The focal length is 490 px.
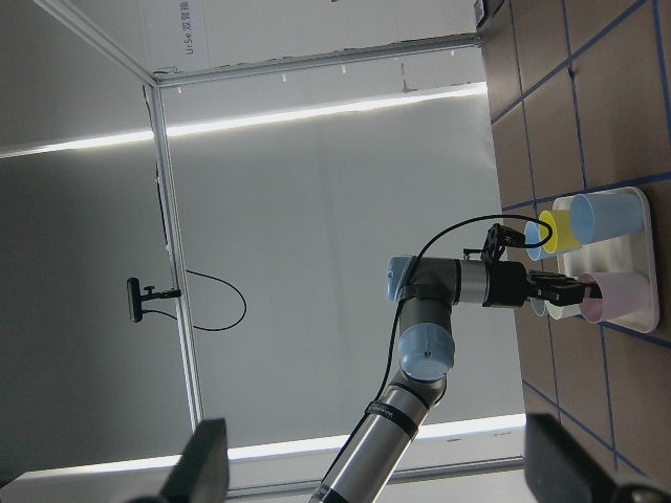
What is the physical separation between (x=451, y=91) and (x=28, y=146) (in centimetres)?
226.1

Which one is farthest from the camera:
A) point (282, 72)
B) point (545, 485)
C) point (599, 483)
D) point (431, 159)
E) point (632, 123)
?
point (431, 159)

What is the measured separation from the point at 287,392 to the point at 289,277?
61.4cm

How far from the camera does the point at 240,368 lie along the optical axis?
261.2 centimetres

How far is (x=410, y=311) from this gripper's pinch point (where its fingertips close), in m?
0.542

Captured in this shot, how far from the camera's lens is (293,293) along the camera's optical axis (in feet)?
8.459

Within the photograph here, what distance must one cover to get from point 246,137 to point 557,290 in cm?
215.6

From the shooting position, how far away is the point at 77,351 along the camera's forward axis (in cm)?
261.9

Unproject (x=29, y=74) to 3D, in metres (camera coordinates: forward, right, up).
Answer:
(2.601, -1.652, 0.950)

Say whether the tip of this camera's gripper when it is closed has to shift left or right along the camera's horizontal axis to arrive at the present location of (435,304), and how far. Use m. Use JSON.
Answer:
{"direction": "right", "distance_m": 0.128}

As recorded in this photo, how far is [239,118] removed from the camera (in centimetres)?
259.1

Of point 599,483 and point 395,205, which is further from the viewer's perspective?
point 395,205

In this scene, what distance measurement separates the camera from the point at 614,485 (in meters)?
0.110

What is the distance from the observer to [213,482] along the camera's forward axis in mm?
130

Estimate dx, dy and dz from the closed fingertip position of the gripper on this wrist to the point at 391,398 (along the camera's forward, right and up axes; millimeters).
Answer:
(548, 66, -156)

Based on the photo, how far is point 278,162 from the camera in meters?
2.578

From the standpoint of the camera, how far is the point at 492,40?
1247 millimetres

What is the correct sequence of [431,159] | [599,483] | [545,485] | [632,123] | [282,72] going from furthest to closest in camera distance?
[431,159] → [282,72] → [632,123] → [545,485] → [599,483]

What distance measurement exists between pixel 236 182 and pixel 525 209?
1.761 m

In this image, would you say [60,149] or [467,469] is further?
[60,149]

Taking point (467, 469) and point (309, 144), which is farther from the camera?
point (309, 144)

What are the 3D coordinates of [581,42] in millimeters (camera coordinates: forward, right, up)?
(818, 410, 353)

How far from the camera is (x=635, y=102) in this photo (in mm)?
694

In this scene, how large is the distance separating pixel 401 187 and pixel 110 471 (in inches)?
85.57

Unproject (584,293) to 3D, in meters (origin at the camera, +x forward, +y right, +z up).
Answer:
(0.728, 0.368, -0.063)

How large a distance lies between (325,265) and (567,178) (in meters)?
1.722

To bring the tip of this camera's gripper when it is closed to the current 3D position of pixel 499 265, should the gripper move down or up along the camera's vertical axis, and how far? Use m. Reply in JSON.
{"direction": "up", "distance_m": 0.036}
